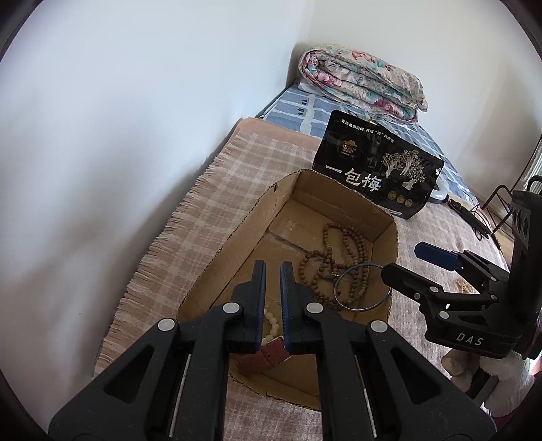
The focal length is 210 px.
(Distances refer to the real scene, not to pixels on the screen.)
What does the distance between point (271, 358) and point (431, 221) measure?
0.461 meters

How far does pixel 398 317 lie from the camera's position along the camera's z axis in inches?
8.89

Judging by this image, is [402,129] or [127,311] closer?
[127,311]

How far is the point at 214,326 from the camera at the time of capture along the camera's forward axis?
63mm

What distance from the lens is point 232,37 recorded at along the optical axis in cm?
27.0

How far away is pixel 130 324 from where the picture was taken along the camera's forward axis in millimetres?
165

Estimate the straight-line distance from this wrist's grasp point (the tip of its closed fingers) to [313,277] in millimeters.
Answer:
133

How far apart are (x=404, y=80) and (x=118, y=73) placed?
1162 millimetres

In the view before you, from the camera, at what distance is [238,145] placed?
0.420 m

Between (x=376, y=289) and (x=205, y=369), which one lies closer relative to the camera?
(x=205, y=369)

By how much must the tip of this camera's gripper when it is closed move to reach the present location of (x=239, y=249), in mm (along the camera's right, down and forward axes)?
(-34, 3, 91)

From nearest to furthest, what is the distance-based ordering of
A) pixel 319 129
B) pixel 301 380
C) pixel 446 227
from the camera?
pixel 301 380 < pixel 446 227 < pixel 319 129

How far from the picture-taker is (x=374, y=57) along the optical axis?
76.4cm

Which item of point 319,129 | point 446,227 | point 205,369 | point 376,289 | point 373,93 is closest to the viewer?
point 205,369

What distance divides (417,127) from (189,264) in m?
1.610

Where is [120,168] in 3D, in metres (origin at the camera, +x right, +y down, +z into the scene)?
(-0.157, -0.047, 0.171)

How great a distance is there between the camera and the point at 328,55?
2.497 ft

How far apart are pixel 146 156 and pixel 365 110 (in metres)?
1.092

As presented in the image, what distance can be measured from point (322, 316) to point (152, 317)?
19.8 cm

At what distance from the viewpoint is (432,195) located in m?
0.421

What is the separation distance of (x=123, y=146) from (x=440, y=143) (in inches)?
79.50

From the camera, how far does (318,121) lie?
670 millimetres

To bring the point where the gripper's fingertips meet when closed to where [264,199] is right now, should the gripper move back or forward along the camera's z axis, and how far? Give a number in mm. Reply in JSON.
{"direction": "forward", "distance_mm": 113}

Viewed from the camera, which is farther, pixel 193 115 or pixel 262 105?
pixel 262 105

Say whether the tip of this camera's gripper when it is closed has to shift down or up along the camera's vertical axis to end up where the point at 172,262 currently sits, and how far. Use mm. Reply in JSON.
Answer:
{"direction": "down", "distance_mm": 24}

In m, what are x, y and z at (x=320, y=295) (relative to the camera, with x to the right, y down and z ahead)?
(0.058, 0.097, 0.230)

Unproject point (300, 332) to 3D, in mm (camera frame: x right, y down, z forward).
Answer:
(11, 43, 66)
